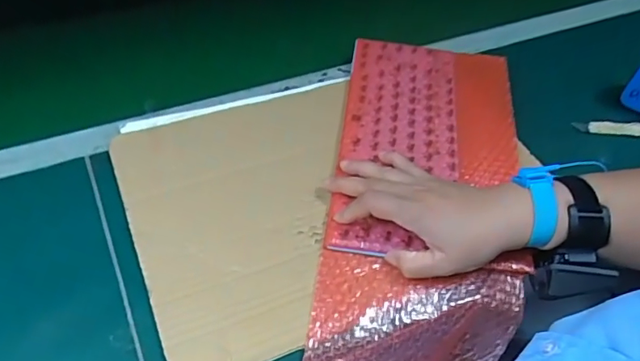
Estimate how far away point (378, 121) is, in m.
0.525
